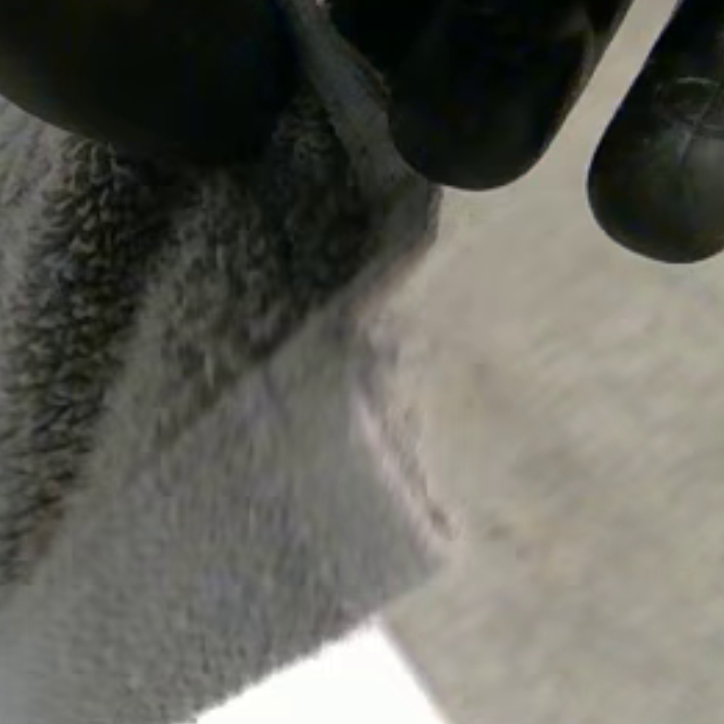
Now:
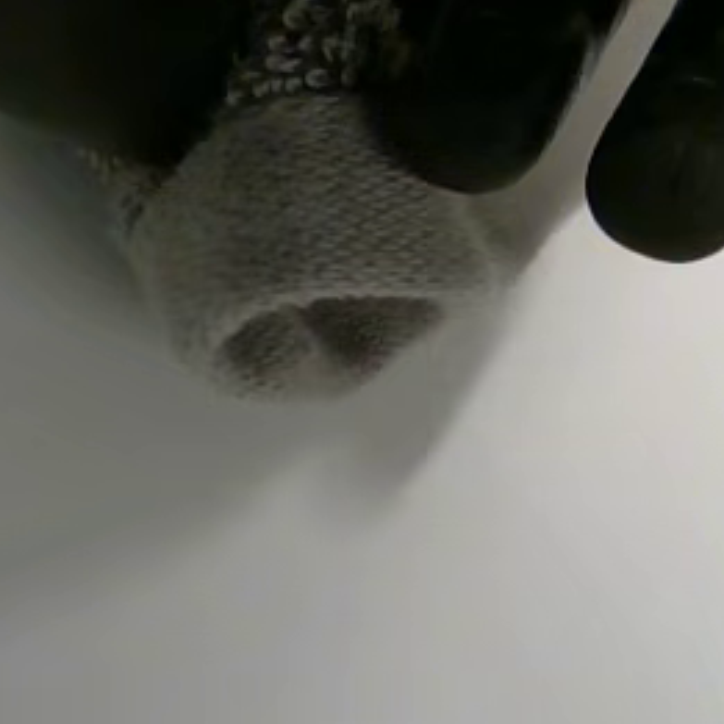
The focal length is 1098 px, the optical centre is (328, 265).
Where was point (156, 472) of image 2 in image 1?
out of view
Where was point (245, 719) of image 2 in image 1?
out of view
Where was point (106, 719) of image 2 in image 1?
out of view
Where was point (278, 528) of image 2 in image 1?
out of view
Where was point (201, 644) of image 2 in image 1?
out of view
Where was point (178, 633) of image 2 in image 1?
out of view
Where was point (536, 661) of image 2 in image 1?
out of view
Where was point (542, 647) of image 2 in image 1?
out of view
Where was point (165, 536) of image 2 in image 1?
out of view
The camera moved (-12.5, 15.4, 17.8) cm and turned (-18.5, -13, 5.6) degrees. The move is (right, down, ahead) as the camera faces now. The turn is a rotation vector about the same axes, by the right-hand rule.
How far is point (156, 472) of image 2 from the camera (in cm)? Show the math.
Match in image 1: out of view, so can't triangulate
Depth by eye ≈ 12.8 cm
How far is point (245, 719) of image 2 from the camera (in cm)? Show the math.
Match in image 1: out of view, so can't triangulate
Depth by eye ≈ 12.4 cm
